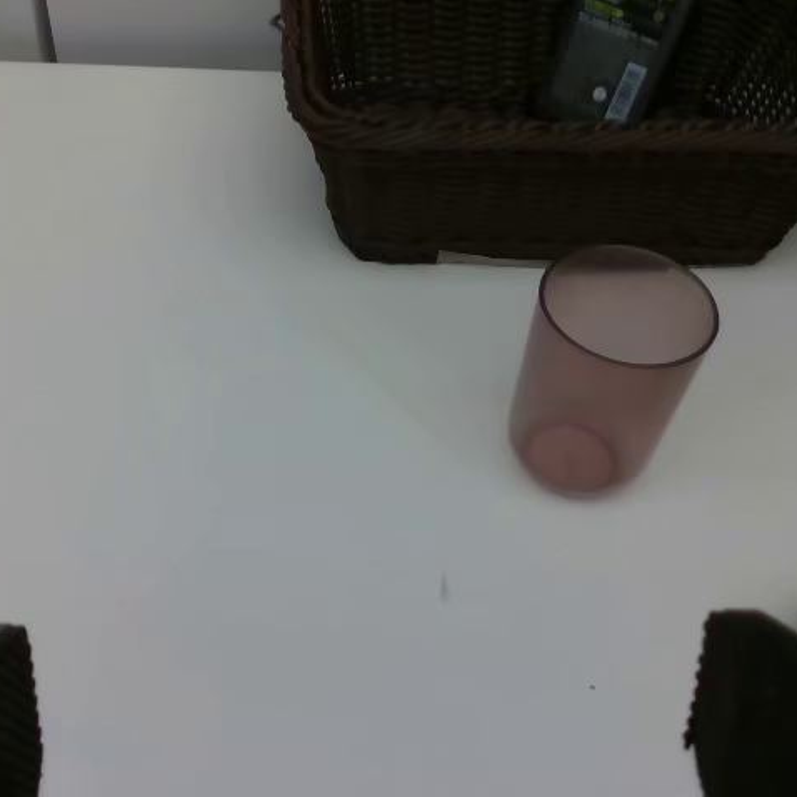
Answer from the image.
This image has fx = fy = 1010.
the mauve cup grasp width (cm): 6
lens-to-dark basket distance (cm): 63
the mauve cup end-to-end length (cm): 10
